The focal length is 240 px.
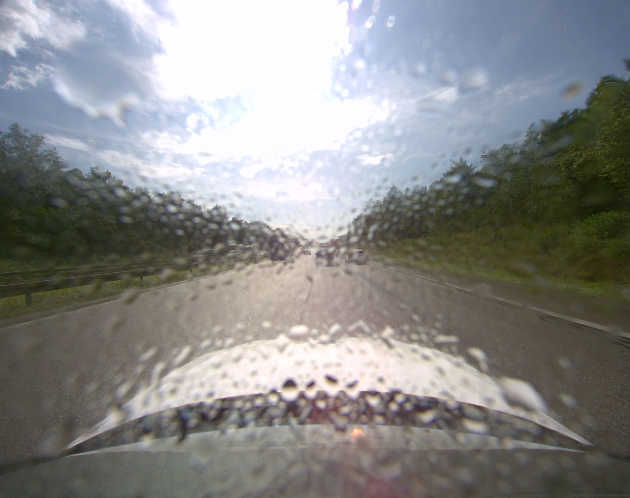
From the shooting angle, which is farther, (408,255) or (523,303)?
(408,255)

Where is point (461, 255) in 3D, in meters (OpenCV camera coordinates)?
(12.28, 0.65, 20.43)

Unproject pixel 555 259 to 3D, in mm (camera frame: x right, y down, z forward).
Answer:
(11989, 602, 11979)

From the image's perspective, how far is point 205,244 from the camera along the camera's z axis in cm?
7089

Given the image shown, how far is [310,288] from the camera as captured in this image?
9.29 meters

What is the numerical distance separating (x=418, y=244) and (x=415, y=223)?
8924 millimetres

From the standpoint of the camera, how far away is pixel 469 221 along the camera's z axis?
26264 mm

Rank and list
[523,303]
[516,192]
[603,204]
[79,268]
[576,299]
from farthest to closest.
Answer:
1. [79,268]
2. [516,192]
3. [603,204]
4. [576,299]
5. [523,303]

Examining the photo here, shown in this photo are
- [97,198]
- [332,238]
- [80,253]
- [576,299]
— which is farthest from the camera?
[332,238]

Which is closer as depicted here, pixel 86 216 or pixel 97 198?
pixel 86 216

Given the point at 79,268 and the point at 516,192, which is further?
the point at 79,268

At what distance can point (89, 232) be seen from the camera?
1358 inches

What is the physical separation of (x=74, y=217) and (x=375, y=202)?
6291 centimetres

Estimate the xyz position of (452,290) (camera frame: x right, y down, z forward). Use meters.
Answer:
(4.72, 1.49, 8.35)

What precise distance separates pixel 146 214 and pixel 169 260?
16112mm

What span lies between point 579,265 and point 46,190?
5553 cm

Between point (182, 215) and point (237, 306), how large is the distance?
65.9 meters

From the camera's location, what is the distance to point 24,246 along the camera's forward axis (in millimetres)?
28155

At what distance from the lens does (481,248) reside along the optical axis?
18.3 metres

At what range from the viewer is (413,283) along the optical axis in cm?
983

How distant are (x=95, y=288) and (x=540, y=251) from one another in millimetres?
21172

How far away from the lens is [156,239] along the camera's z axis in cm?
4993

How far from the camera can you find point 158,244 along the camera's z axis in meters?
50.2
